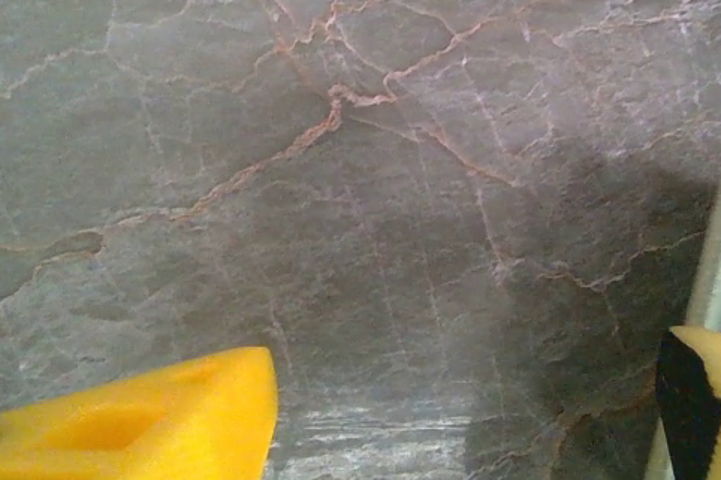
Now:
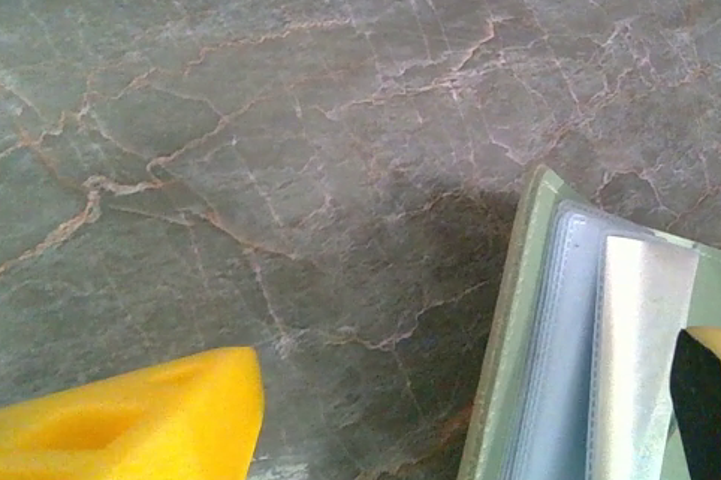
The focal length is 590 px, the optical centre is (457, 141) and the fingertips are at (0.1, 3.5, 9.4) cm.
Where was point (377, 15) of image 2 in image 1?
out of view
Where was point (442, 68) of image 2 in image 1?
out of view
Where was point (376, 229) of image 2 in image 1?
[595, 164]
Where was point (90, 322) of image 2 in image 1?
[328, 226]
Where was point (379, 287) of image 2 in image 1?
[594, 225]
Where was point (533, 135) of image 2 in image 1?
out of view
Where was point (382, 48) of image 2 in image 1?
out of view
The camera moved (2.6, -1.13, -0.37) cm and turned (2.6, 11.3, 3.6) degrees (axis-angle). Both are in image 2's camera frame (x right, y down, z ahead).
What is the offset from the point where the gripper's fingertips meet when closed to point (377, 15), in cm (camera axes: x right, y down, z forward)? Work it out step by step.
Match in image 1: out of view, so can't triangulate
Estimated depth ~ 15.3 cm
Right of the camera = (x - centre x) * depth / focal length = (377 - 457) * 15.3 / 590 = -2.1 cm
Down from the camera = (y - centre y) * depth / focal length = (15 - 141) * 15.3 / 590 = -3.3 cm
Offset = (right, down, depth) - fingertips = (-2.1, -3.3, 15.3) - (0.1, 3.5, 9.4) = (-2.2, -6.8, 5.9) cm
If I closed now, would that point be between the fingertips? no
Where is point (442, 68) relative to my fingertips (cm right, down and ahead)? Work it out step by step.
Match in image 1: out of view, so can't triangulate
Estimated depth ~ 16.0 cm
Right of the camera = (x - centre x) * depth / focal length = (442 - 457) * 16.0 / 590 = -0.4 cm
Down from the camera = (y - centre y) * depth / focal length = (68 - 141) * 16.0 / 590 = -2.0 cm
Offset = (right, down, depth) - fingertips = (-0.4, -2.0, 16.0) - (0.1, 3.5, 9.4) = (-0.5, -5.5, 6.6) cm
If I closed now, would that point be between the fingertips? no
